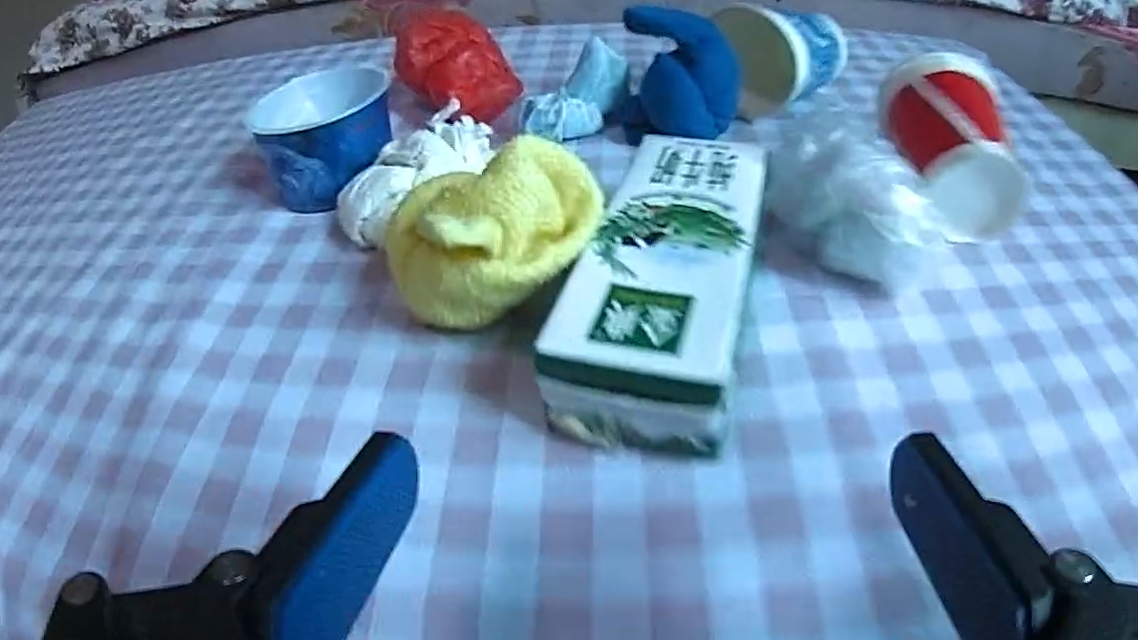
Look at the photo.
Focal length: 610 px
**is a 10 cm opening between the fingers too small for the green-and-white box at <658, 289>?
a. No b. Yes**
a

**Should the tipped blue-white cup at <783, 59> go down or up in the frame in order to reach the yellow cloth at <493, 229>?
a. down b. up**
a

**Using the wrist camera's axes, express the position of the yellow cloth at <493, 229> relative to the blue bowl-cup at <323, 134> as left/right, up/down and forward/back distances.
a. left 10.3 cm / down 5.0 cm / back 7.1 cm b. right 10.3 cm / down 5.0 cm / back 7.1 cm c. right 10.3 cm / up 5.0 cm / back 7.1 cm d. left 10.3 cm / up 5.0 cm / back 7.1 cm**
b

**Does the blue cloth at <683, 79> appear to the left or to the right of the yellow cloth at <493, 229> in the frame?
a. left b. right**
b

